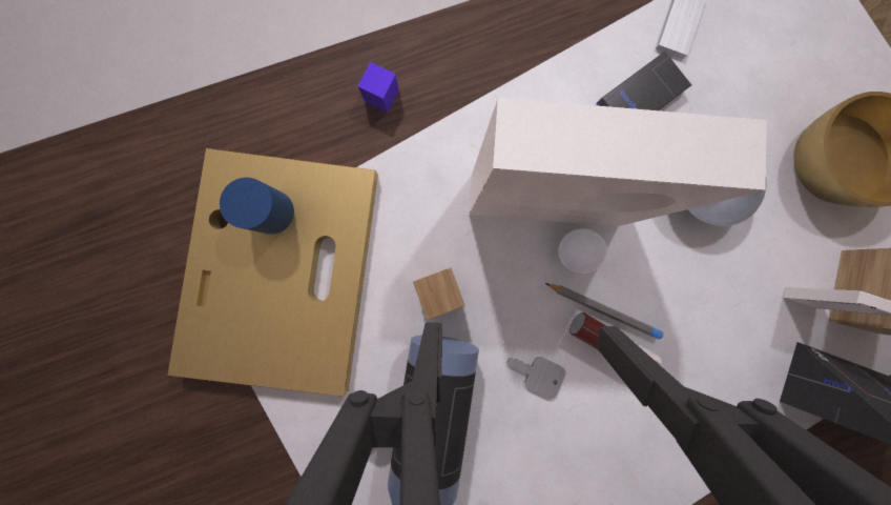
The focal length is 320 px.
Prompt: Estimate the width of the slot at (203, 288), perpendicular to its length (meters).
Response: 0.007

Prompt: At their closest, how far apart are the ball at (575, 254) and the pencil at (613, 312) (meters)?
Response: 0.016

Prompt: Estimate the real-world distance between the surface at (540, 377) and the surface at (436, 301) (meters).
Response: 0.112

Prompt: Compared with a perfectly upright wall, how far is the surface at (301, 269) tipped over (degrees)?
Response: 90

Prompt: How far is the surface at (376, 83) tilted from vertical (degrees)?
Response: 90

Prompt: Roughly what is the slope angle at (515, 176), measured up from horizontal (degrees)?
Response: 89

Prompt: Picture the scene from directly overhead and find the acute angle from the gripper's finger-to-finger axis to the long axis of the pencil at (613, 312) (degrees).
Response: 23

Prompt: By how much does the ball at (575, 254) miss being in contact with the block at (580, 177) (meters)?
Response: 0.008

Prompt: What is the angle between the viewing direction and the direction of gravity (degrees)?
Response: 3

